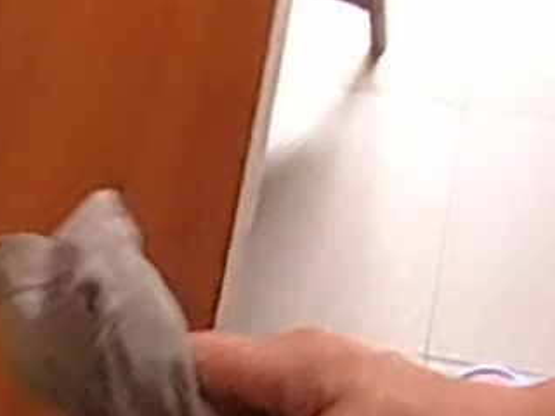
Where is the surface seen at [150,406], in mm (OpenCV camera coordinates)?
(-36, 56, 342)

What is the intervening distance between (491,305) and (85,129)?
34.12 inches

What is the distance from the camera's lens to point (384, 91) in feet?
4.523

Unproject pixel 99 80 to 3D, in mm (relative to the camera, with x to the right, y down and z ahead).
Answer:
(-84, -60, 594)

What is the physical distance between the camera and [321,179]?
1367 millimetres

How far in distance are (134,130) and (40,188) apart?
0.051 m

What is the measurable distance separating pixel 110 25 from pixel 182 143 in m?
0.070

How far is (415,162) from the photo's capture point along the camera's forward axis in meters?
1.375

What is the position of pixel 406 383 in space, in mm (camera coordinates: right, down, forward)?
(36, 50, 339)

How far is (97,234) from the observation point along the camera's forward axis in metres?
0.356

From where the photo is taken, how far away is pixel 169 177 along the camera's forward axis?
1.897ft

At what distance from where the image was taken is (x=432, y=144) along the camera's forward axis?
4.528 ft

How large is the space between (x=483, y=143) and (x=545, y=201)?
0.099 metres

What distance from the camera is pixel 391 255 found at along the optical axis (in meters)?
1.376

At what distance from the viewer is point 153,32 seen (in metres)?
0.596

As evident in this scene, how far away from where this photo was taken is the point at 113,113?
589mm
